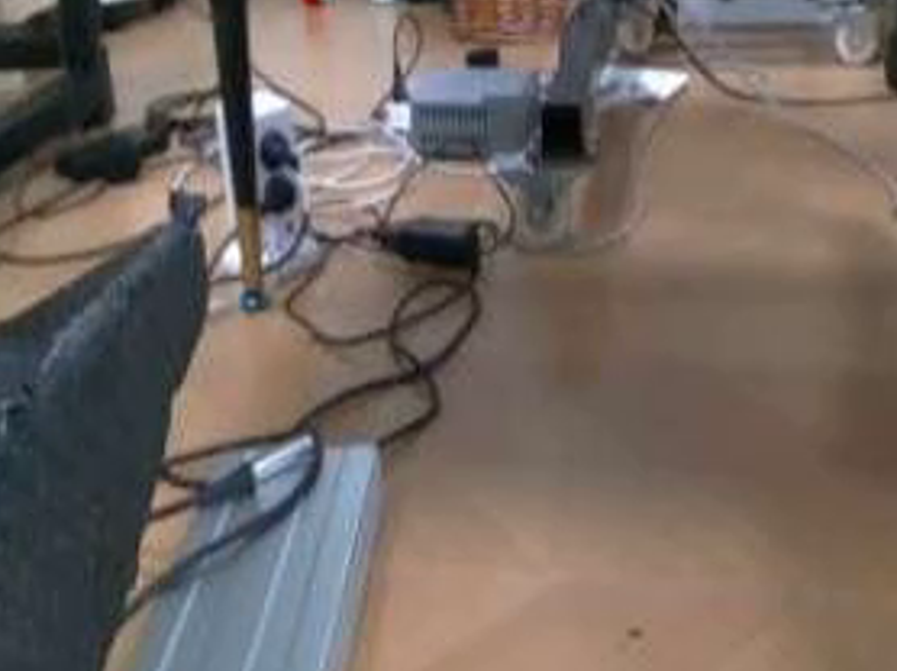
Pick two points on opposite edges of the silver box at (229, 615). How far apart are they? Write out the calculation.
True size ≈ 14.1 cm
Opposite edges: (161, 600), (353, 642)
Apparent size = √((353 - 161)² + (642 - 600)²) = 197 px
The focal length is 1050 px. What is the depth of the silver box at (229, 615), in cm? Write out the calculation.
Distance = focal length · true size / apparent size = 1050 · 14.1 / 197 = 75.2 cm
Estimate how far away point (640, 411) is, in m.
1.004
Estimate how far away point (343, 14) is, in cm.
249.7
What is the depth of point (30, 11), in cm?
221.2
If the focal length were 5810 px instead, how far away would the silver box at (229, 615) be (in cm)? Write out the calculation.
Distance = focal length · true size / apparent size = 5810 · 14.1 / 197 = 415.8 cm
